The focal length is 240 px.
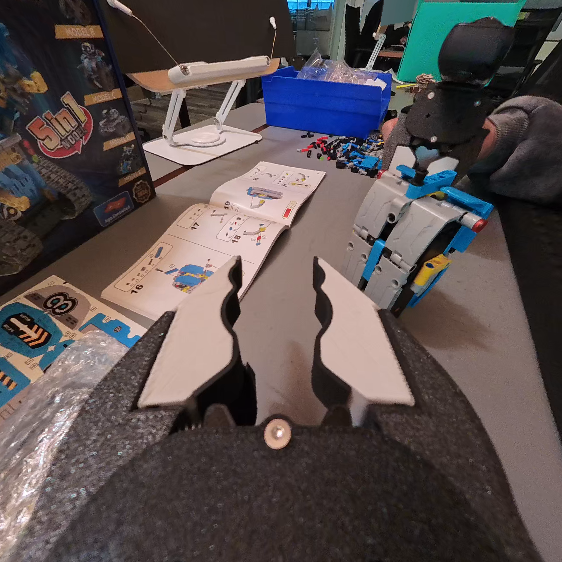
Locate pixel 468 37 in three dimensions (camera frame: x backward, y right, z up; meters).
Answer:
(-0.169, 0.134, 0.174)

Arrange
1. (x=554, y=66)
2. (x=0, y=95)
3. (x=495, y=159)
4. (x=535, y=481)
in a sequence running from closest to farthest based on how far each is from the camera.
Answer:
(x=535, y=481)
(x=0, y=95)
(x=495, y=159)
(x=554, y=66)

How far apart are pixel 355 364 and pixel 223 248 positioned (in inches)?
8.73

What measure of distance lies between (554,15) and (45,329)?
380.2 cm

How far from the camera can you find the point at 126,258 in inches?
10.51

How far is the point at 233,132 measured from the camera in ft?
1.87

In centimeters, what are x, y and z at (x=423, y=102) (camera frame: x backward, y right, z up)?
(-24.9, 15.1, 18.8)

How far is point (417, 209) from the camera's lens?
0.14 metres

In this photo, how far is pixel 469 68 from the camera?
0.18 m

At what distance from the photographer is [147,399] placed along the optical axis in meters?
0.06

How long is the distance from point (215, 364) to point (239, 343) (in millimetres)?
134

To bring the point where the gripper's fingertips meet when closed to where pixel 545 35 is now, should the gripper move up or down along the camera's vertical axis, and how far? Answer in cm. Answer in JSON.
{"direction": "up", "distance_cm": 214.3}

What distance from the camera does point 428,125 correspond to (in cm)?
25.0

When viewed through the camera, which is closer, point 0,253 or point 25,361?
point 25,361

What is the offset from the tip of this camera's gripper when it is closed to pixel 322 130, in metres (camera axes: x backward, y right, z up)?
(-0.432, 0.103, 0.358)

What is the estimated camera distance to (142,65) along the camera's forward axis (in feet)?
1.03

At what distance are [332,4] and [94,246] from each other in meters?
7.17

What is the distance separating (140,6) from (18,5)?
0.19m

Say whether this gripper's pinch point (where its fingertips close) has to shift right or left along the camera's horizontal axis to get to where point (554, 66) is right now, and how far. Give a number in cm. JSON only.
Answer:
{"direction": "right", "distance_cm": 116.7}

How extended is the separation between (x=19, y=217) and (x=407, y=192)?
0.33m

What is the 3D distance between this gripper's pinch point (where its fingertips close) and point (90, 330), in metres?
0.18

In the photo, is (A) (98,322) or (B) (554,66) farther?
(B) (554,66)

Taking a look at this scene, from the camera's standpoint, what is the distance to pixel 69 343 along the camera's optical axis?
196 millimetres

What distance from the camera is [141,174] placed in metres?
0.32

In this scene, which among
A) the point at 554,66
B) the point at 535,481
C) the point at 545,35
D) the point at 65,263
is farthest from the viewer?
the point at 545,35

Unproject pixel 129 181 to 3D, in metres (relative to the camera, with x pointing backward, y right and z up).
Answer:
(-0.310, -0.199, 0.131)

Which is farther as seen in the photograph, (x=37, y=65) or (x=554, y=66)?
(x=554, y=66)
